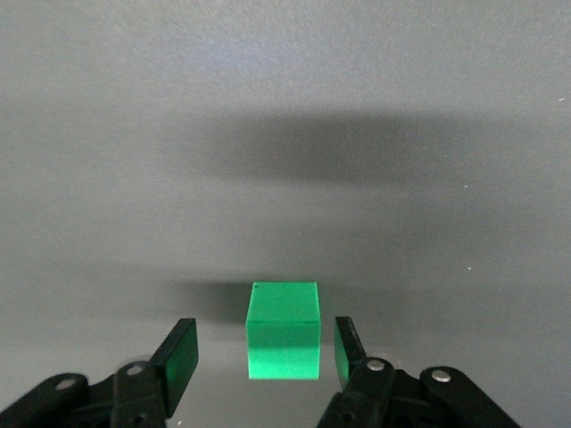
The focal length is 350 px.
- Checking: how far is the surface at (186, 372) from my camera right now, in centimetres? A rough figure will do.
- 14 cm
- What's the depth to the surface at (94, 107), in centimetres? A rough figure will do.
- 15 cm
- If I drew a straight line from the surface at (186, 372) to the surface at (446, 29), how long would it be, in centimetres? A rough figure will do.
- 17 cm
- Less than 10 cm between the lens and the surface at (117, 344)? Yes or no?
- no
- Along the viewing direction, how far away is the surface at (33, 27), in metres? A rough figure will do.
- 0.14 m
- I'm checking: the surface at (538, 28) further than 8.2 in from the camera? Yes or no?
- no
